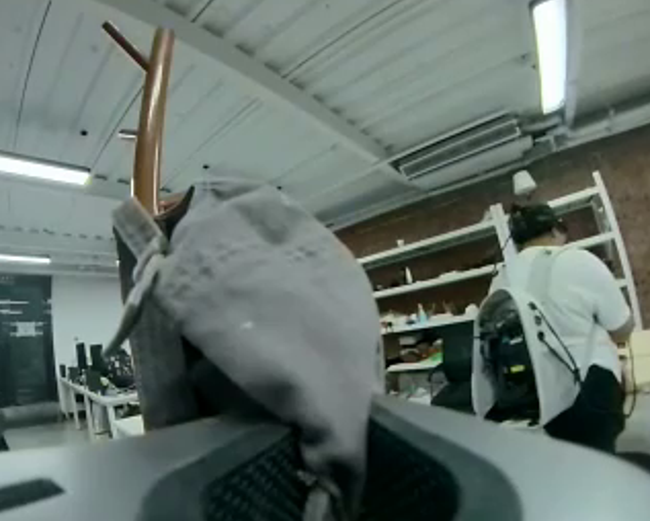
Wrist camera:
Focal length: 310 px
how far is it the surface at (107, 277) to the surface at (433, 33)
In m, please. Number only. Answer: 5.28
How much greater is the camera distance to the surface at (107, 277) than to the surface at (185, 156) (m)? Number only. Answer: 1.75
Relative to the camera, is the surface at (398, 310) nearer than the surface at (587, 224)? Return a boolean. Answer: false
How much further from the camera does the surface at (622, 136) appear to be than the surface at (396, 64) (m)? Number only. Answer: 0.39
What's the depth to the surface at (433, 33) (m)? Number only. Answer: 1.63
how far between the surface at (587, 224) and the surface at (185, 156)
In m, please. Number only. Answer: 3.93
